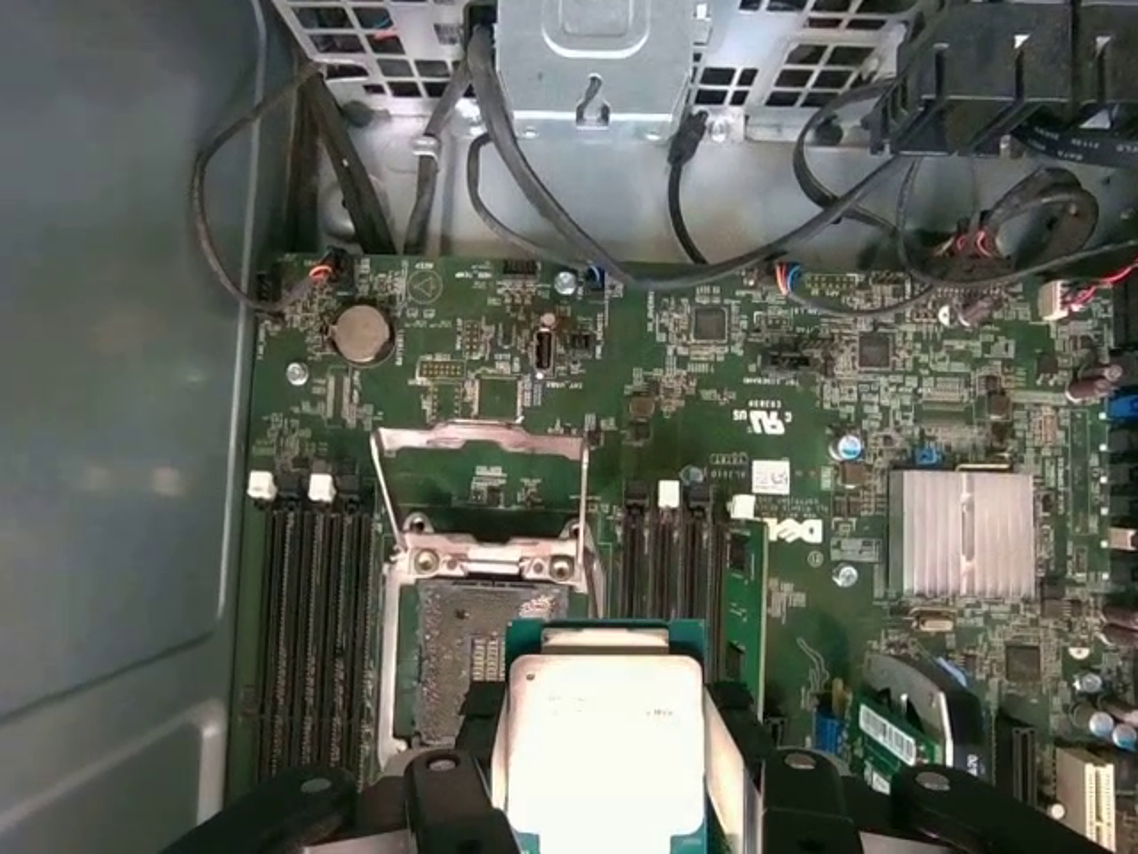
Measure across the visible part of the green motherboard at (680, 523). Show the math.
Real size ≈ 30.1 cm
Endpoints: (245, 525), (1109, 522)
Size in pixels = sqrt((1109 - 245)^2 + (525 - 522)^2) = 864 px
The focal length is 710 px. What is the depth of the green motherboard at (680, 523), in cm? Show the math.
Depth = focal length * real size / size in pixels = 710 * 30.1 / 864 = 24.7 cm
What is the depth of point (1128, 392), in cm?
24.0
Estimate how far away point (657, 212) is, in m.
0.265
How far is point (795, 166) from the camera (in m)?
0.242
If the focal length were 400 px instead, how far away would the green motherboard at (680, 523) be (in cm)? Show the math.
Depth = focal length * real size / size in pixels = 400 * 30.1 / 864 = 13.9 cm
